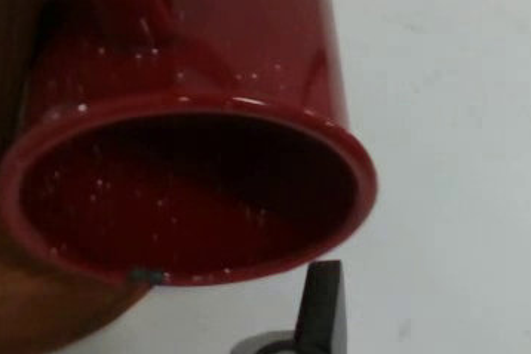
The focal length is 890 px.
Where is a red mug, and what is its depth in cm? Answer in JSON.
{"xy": [184, 153], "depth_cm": 28.5}
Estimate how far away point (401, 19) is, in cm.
42.8
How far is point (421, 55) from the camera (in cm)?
42.3
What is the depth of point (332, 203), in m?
0.26
